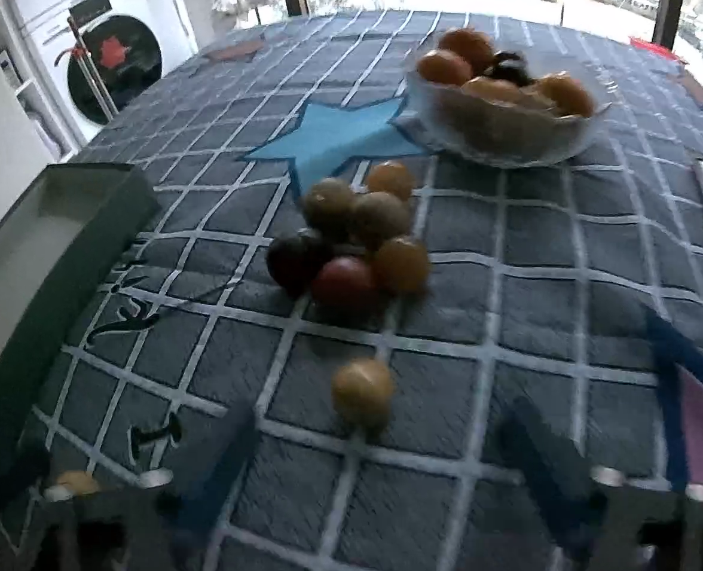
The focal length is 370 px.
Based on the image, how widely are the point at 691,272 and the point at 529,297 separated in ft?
0.326

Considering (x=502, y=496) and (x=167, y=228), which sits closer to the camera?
(x=502, y=496)

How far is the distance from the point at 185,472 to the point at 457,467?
0.083 meters

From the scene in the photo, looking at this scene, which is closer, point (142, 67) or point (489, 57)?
point (489, 57)

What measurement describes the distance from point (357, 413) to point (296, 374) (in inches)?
1.33

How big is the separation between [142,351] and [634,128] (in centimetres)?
35.5

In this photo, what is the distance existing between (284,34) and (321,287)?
46.7 centimetres

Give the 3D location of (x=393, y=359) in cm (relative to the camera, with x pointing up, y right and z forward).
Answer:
(-2.7, 1.5, 13.3)

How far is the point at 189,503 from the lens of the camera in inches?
2.71

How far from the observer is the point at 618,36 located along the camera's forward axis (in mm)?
1143

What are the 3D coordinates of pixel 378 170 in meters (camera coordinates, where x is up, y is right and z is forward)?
(0.055, 0.012, 0.169)

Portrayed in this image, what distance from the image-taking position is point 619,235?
0.468ft

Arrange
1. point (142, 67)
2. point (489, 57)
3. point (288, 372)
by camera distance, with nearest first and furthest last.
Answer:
1. point (288, 372)
2. point (489, 57)
3. point (142, 67)

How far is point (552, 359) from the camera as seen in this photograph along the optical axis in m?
0.120

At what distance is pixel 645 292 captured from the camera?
0.398ft

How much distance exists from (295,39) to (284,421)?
1.527 ft

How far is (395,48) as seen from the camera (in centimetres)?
32.0

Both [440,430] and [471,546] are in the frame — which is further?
[440,430]

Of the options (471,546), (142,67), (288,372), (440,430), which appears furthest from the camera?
(142,67)

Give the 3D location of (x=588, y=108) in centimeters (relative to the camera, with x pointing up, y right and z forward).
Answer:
(9.3, 11.8, 14.3)

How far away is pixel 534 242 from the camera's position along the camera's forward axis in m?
0.151

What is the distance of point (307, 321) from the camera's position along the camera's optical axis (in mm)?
149

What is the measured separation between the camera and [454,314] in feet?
0.456
